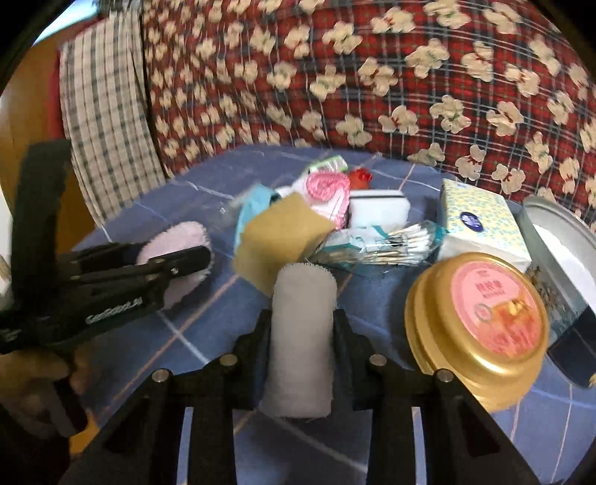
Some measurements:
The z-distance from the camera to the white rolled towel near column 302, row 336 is 9.9 centimeters.
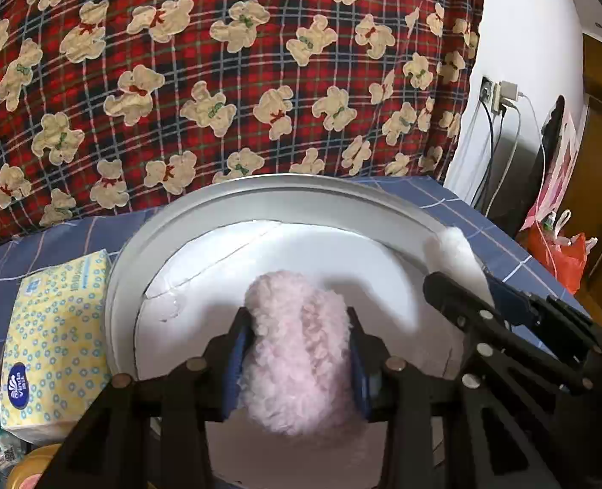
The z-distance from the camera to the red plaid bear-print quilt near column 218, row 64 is 24.8 centimeters.
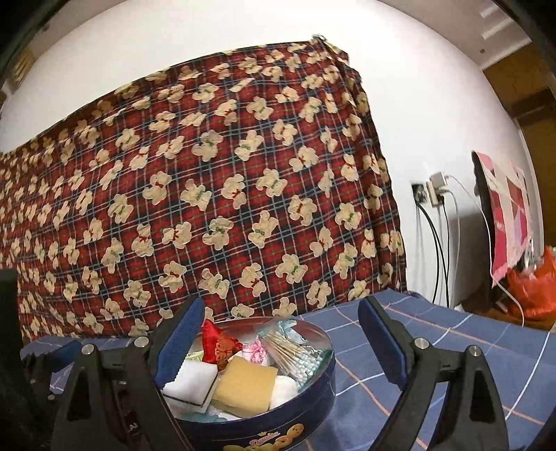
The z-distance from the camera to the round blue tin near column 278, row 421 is 12.9 centimeters.
